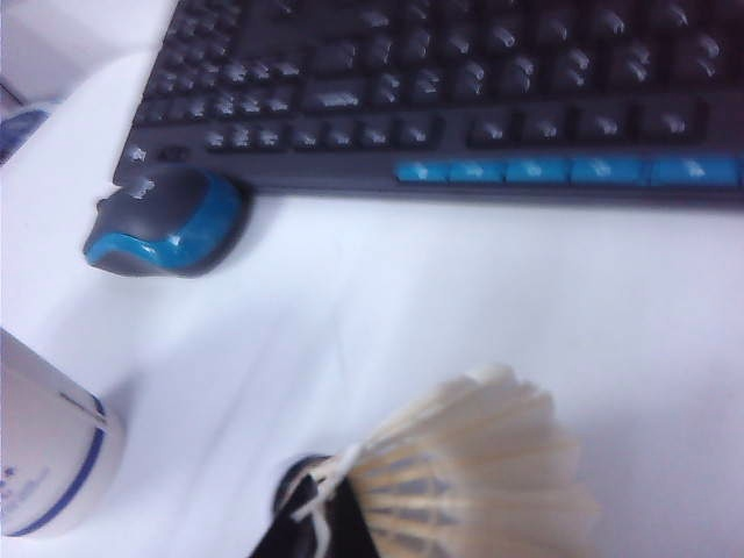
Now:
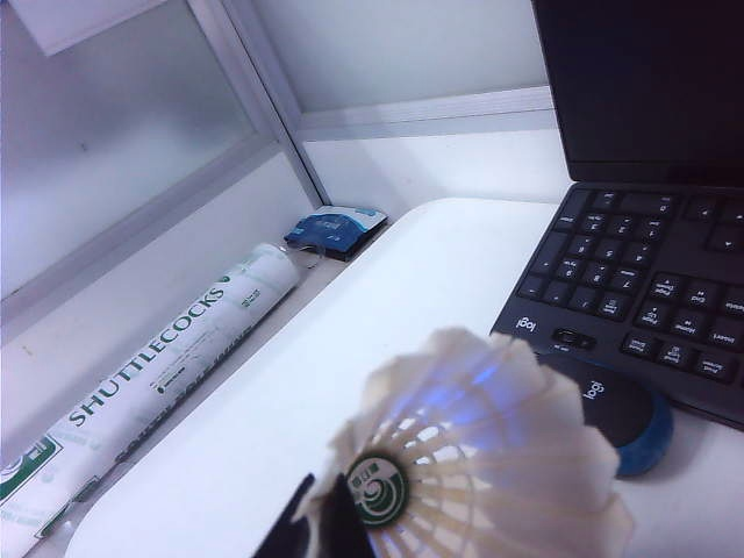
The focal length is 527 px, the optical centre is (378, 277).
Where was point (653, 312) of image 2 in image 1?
[231, 102]
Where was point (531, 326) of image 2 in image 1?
[143, 155]
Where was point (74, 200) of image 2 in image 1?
out of view
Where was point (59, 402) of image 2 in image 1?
out of view
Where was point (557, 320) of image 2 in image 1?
[161, 140]
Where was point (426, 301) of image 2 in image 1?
[79, 169]
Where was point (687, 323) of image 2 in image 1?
[255, 103]
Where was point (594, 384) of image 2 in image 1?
[147, 183]
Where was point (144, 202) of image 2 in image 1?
out of view
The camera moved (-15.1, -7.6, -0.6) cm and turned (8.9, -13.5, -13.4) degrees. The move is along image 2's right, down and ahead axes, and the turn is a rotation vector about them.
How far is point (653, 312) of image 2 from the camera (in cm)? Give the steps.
Match in image 1: (231, 102)
Lens distortion: small
With the camera's turn undone = (231, 102) rotated by (-8.9, 13.5, 13.4) degrees = (393, 179)
Shift in x = 393 − 653 = -260 px
Pixels from centre = 393 − 378 = 15 px
Depth = (focal length × move right − pixels from centre × move ahead) / shift = (527 × (-15.1) − 15 × (-0.6)) / (-260) = (-7957.7 − (-9)) / (-260) = -7948.7 / (-260) = 30.6 cm
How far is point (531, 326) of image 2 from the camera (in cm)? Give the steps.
Match in image 1: (143, 155)
Lens distortion: small
With the camera's turn undone = (143, 155) rotated by (-8.9, 13.5, 13.4) degrees = (305, 211)
Shift in x = 305 − 531 = -226 px
Pixels from centre = 305 − 378 = -73 px
Depth = (focal length × move right − pixels from centre × move ahead) / shift = (527 × (-15.1) − (-73) × (-0.6)) / (-226) = (-7957.7 − 43.8) / (-226) = -8001.5 / (-226) = 35.4 cm
